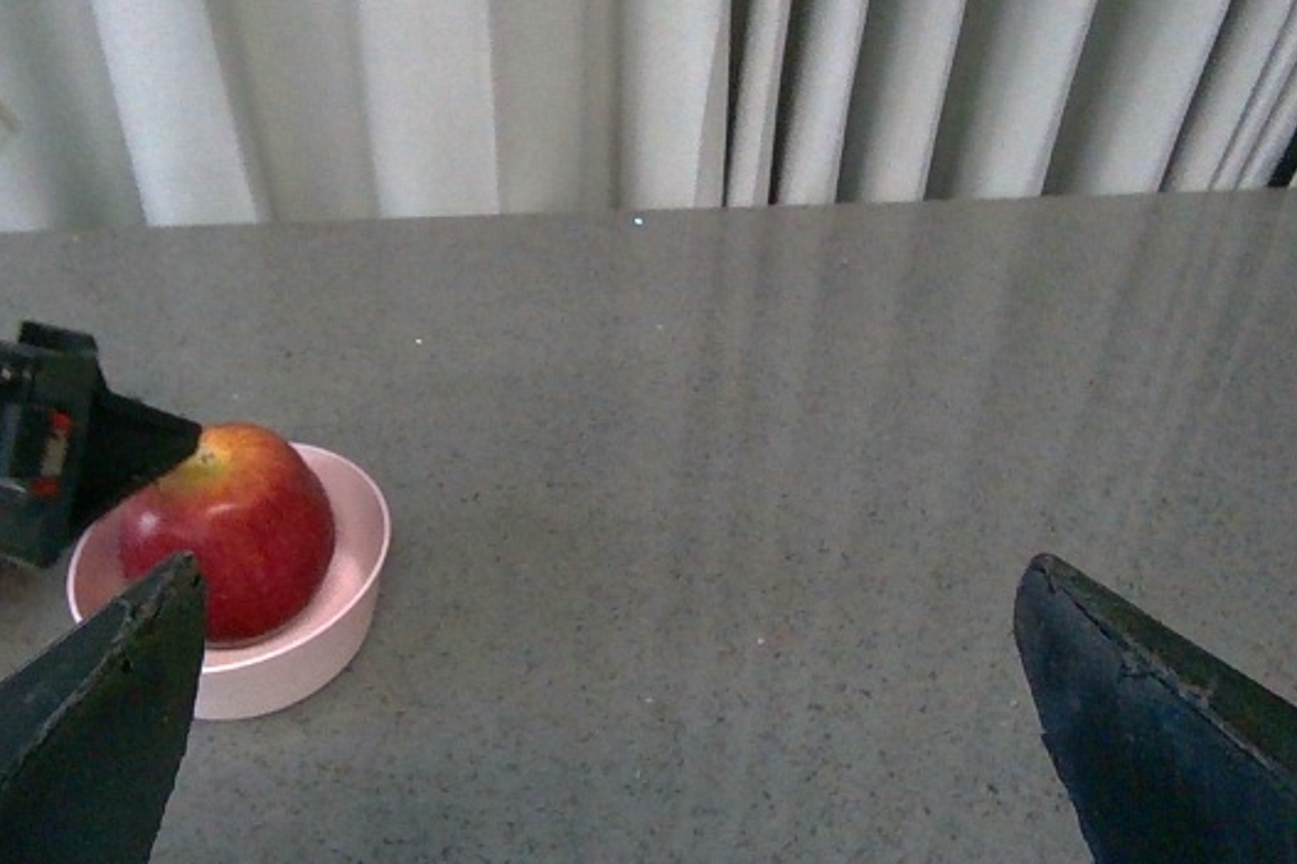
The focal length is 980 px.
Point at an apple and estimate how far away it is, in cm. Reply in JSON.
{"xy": [247, 508], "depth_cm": 35.8}
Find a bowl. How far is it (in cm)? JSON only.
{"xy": [252, 680], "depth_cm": 35.4}
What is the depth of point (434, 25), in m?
0.656
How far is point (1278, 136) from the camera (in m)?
0.712
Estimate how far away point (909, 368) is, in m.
0.560
